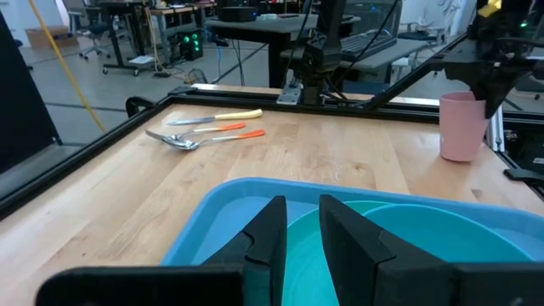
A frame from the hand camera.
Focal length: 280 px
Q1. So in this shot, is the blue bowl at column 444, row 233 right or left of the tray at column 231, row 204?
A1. right

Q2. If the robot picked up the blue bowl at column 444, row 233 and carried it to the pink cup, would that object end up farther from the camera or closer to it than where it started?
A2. farther

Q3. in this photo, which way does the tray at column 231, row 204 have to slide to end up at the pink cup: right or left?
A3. right

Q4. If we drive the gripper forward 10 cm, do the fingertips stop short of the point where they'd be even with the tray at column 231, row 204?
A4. yes

